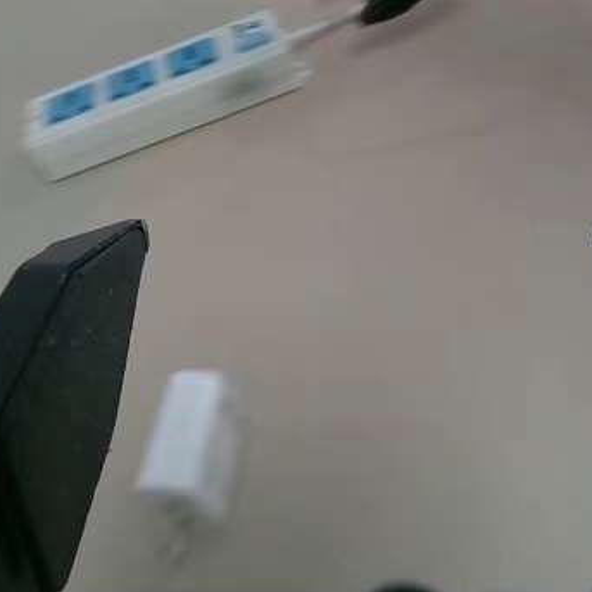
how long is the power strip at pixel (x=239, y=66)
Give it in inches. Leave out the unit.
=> 6.9
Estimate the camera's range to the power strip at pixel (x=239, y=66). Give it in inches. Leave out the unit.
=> 16.2
